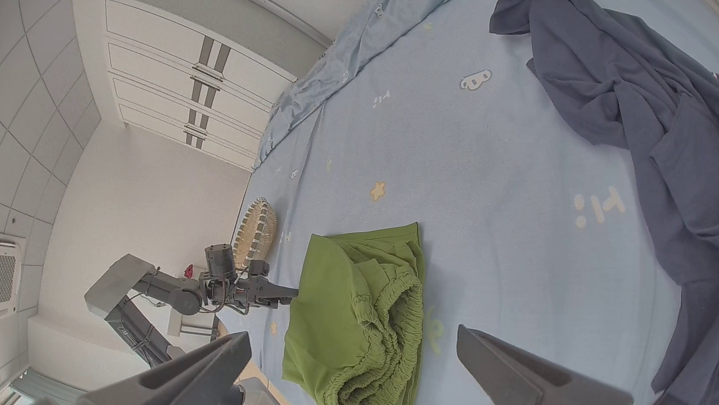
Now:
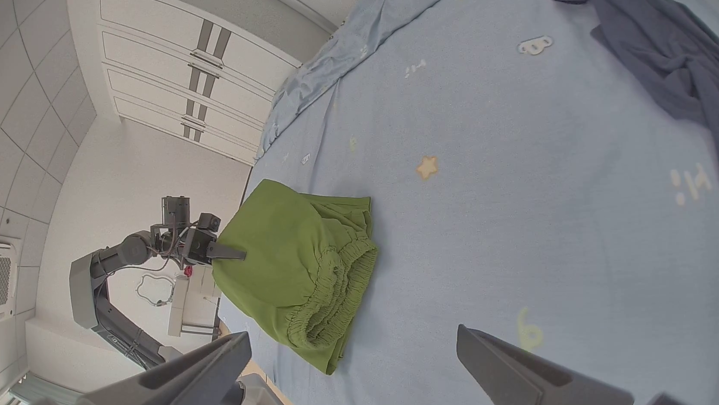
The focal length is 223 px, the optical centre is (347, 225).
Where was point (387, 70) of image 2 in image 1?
[361, 98]
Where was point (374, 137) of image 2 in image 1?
[344, 161]
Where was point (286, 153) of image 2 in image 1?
[279, 167]
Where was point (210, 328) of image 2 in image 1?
[209, 329]
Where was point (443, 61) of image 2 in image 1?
[402, 94]
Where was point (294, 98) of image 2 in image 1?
[287, 115]
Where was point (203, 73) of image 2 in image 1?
[204, 86]
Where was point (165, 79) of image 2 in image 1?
[168, 89]
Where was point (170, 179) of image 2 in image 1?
[174, 184]
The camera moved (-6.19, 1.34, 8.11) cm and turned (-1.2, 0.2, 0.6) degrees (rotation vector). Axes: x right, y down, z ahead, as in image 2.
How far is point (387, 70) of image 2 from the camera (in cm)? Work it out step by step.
Match in image 1: (361, 98)
Lens distortion: too large to triangulate
Depth by eye ~ 45.0 cm
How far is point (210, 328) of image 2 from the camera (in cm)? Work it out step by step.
Match in image 1: (209, 329)
Lens distortion: too large to triangulate
Depth by eye ~ 301.5 cm
